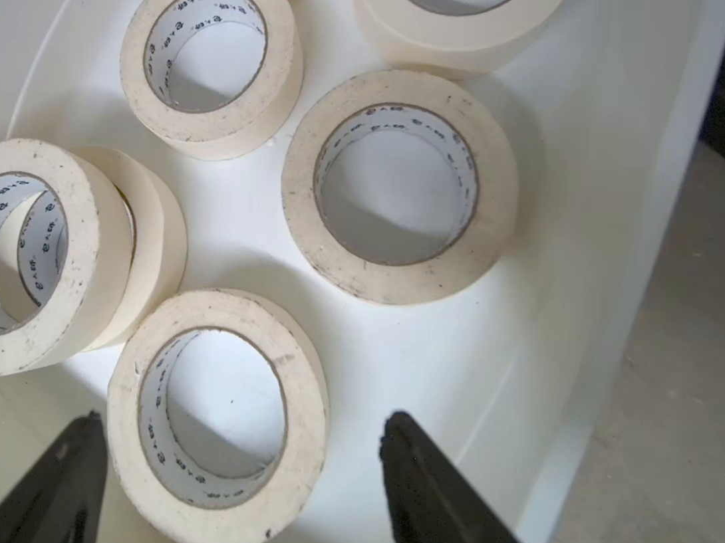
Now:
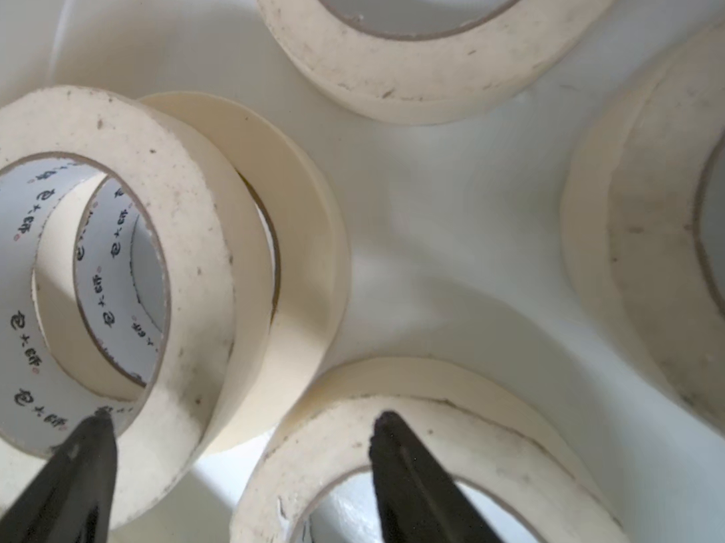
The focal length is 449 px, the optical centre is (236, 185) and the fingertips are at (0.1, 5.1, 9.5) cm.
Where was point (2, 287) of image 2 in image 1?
out of view
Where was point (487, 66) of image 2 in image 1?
[230, 123]
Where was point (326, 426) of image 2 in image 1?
[159, 315]
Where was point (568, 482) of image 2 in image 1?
[270, 318]
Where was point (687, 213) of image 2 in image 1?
[310, 183]
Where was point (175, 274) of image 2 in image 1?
[71, 224]
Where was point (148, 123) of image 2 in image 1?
[60, 153]
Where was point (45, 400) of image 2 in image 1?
out of view
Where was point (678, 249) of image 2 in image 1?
[308, 199]
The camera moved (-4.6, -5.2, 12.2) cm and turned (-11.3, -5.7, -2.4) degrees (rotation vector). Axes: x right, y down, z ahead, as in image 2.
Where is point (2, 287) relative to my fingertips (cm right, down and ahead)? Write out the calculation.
In image 1: out of view, so can't triangulate
Depth by eye ≈ 16.1 cm
Right of the camera ≈ -8.4 cm
Down from the camera ≈ 3.4 cm
From the fingertips = (right, down, depth) - fingertips = (-8.4, 3.4, 16.1) - (0.1, 5.1, 9.5) = (-8.5, -1.7, 6.6) cm
Between the fingers? no
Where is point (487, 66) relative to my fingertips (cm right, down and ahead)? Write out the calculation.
In image 1: (230, 123)
Lens distortion: small
Without the rotation = (230, 123) rotated by (11.3, 5.7, 2.4) degrees = (280, 29)
Shift in x = 280 - 487 = -207 px
Pixels from centre = 280 - 236 = 44 px
Depth = (focal length × move right - pixels from centre × move ahead) / shift = (449 × (-4.6) - 44 × 12.2) / (-207) = (-2065.4 - 536.8) / (-207) = -2602.2 / (-207) = 12.6 cm
Right of the camera ≈ 7.1 cm
Down from the camera ≈ -3.1 cm
From the fingertips = (right, down, depth) - fingertips = (7.1, -3.1, 12.6) - (0.1, 5.1, 9.5) = (7.0, -8.2, 3.1) cm
Between the fingers? no
